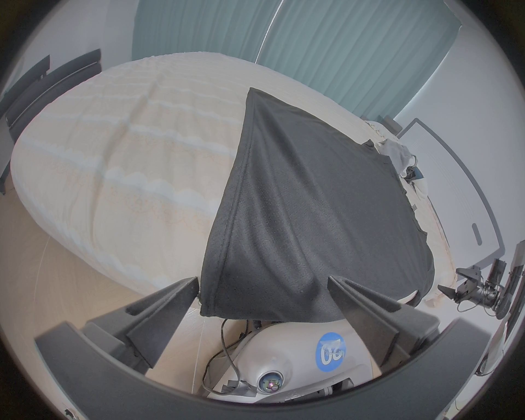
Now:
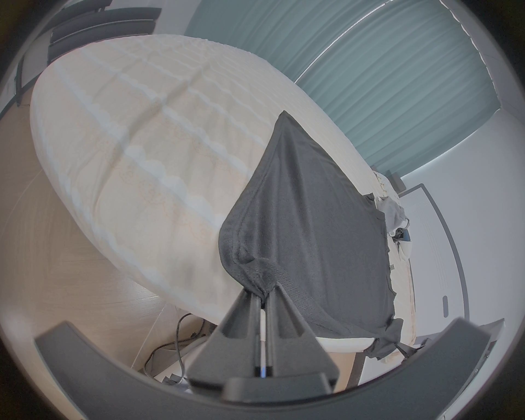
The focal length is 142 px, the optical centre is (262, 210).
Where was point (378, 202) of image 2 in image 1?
[378, 147]
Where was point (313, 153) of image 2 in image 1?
[295, 117]
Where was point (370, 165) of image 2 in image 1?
[359, 116]
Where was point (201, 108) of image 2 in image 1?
[165, 113]
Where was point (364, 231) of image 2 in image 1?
[374, 178]
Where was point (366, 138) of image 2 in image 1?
[346, 91]
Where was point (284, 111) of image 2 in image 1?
[251, 88]
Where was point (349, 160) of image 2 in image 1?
[335, 115]
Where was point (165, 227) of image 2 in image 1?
[160, 230]
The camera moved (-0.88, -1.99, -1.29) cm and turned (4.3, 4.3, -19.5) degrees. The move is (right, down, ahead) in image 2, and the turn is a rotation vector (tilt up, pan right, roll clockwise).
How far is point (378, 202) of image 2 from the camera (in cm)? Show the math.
Match in image 1: (378, 147)
Lens distortion: too large to triangulate
Estimated depth: about 62.5 cm
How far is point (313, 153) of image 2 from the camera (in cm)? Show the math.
Match in image 1: (295, 117)
Lens distortion: too large to triangulate
Estimated depth: about 31.9 cm
